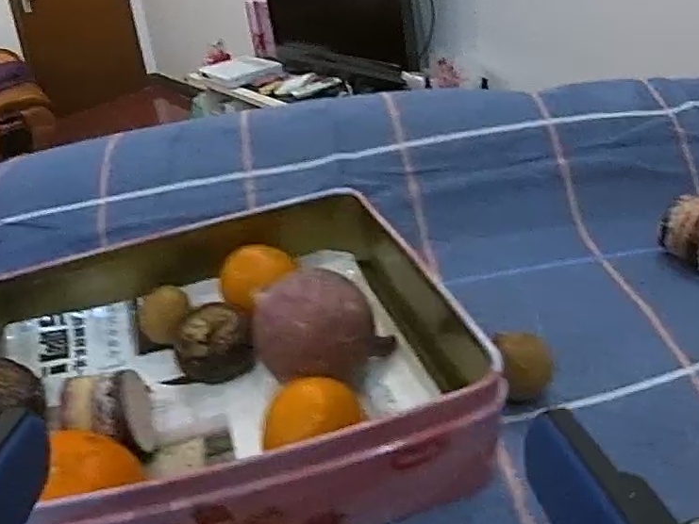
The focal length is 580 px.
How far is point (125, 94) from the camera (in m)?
4.199
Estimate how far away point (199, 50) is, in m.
3.274
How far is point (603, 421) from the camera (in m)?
0.184
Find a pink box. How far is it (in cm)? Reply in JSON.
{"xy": [382, 470], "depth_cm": 15.6}
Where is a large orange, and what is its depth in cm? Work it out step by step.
Location: (313, 406)
Endpoints: (265, 420), (354, 393)
Size in the image = sqrt((354 - 265)^2 + (420 - 393)^2) = 93 px
Physical size ≈ 3.1 cm
Depth = focal length * physical size / size in the image = 580 * 3.1 / 93 = 19.3 cm
